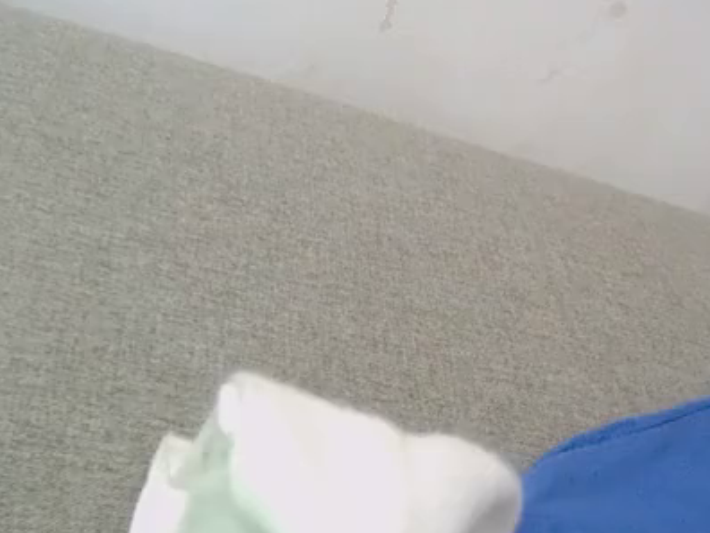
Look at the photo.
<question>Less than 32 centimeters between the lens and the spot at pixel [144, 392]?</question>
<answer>yes</answer>
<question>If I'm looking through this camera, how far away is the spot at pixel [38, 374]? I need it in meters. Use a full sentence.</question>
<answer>The distance between the lens and the spot at pixel [38, 374] is 0.24 meters.</answer>
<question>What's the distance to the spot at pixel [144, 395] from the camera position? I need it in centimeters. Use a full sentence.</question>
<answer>Seen from the camera, the spot at pixel [144, 395] lies at a depth of 24 centimeters.</answer>
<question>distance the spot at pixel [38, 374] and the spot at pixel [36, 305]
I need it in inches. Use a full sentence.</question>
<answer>The straight-line distance between the spot at pixel [38, 374] and the spot at pixel [36, 305] is 1 inch.</answer>
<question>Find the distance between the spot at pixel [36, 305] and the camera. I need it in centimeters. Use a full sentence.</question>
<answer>The spot at pixel [36, 305] is at a depth of 26 centimeters.</answer>
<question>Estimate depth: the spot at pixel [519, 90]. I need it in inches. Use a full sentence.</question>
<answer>The estimated depth of the spot at pixel [519, 90] from the camera is 22 inches.</answer>
